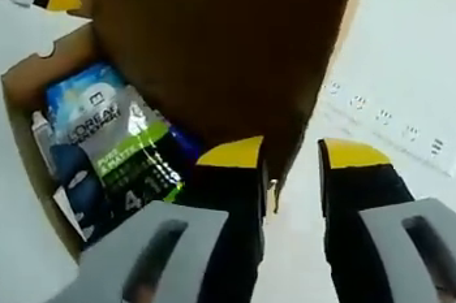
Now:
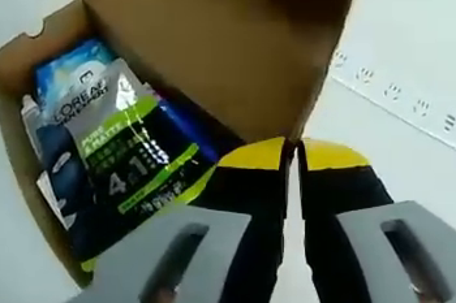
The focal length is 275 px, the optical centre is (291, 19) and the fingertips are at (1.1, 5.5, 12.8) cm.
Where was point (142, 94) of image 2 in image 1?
[153, 119]
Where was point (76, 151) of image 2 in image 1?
[92, 170]
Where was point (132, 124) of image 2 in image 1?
[145, 147]
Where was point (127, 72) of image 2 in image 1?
[137, 98]
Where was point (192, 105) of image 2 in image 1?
[196, 129]
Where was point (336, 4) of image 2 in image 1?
[319, 53]
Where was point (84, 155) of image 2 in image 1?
[100, 174]
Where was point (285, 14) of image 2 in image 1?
[277, 56]
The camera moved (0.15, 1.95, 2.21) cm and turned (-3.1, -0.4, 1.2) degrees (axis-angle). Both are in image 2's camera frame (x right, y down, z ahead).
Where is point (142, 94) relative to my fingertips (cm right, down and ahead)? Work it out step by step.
In image 1: (153, 119)
Lens distortion: large, but it has little effect on this depth
With the camera's turn undone = (153, 119) rotated by (3.1, 0.4, -1.2) degrees = (160, 105)
Parallax in x = 160 - 142 = 18 px
Pixels from centre = 160 - 291 = -131 px
Depth = (focal length · move right - pixels from centre · move ahead) / parallax = (275 · 0.15 - (-131) · 2.21) / 18 = (41.25 - (-289.51)) / 18 = 330.76 / 18 = 18.4 cm
Right of the camera ≈ -11.4 cm
Down from the camera ≈ 5.8 cm
From the fingertips = (right, down, depth) - fingertips = (-11.4, 5.8, 18.4) - (1.1, 5.5, 12.8) = (-12.5, 0.3, 5.6) cm
Between the fingers? no
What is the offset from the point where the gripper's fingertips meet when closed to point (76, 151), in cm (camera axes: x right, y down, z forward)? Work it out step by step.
In image 1: (92, 170)
Lens distortion: too large to triangulate
Depth ≈ 13.8 cm
Right of the camera ≈ -15.8 cm
Down from the camera ≈ 9.8 cm
From the fingertips = (right, down, depth) - fingertips = (-15.8, 9.8, 13.8) - (1.1, 5.5, 12.8) = (-16.9, 4.3, 1.0) cm
Between the fingers? no
